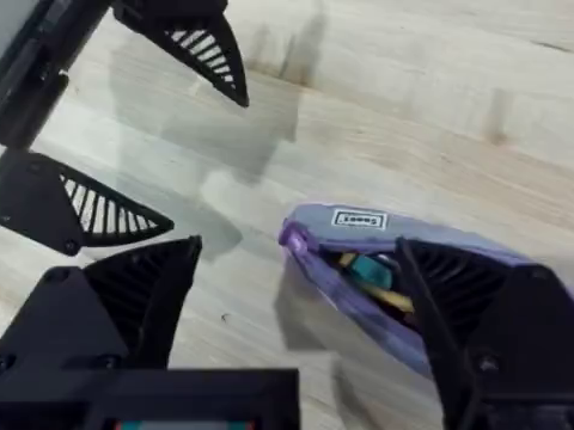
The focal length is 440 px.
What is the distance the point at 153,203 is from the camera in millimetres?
430

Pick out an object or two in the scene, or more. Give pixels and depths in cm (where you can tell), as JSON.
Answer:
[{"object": "lavender bag", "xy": [432, 232]}, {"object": "orange pen", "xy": [386, 296], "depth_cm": 32.7}, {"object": "wooden table", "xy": [468, 131], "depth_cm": 35.8}]

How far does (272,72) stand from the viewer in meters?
0.412

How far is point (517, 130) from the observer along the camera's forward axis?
1.142 ft

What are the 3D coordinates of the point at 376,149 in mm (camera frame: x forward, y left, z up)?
(377, -77, 57)

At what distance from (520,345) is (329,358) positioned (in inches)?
10.73

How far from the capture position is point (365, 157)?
14.92 inches

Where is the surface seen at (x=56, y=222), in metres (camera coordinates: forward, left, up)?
(0.242, 0.126, -0.004)

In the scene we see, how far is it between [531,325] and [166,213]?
359 millimetres

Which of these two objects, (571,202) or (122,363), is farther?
(571,202)

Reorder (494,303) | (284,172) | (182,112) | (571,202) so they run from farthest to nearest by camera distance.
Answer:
1. (182,112)
2. (284,172)
3. (571,202)
4. (494,303)

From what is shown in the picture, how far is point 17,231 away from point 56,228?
0.061 feet

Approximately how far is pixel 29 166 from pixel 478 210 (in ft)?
1.031

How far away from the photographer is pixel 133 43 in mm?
459

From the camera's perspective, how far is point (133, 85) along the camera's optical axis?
1.485 ft

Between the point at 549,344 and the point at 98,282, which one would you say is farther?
the point at 98,282

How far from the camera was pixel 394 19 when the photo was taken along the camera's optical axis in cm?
38.6

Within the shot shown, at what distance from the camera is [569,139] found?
0.337 meters
